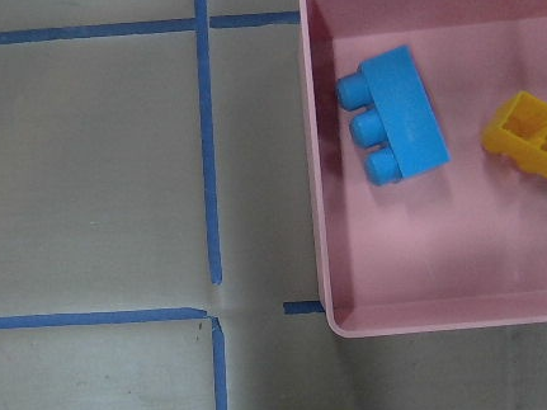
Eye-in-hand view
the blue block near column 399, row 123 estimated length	0.093 m
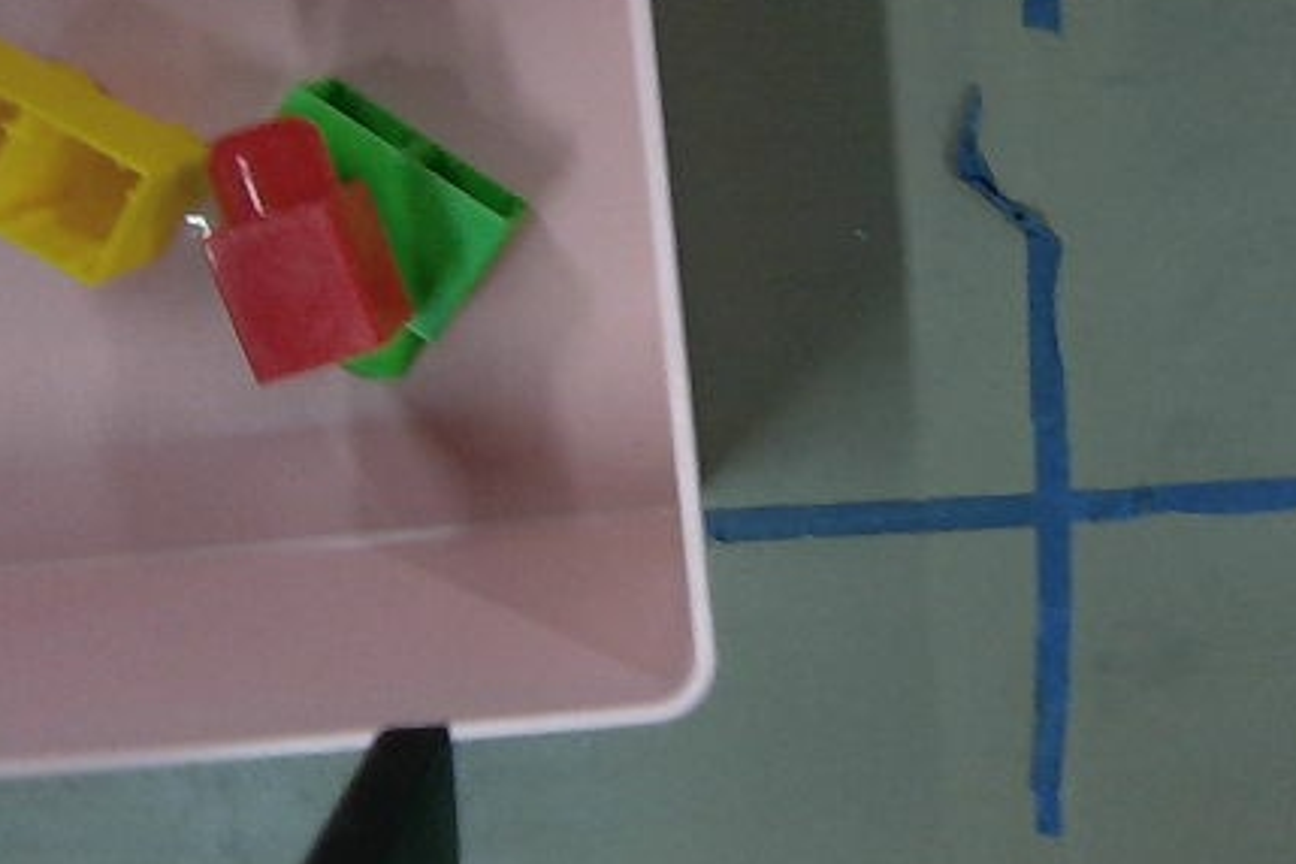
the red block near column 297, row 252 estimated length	0.058 m
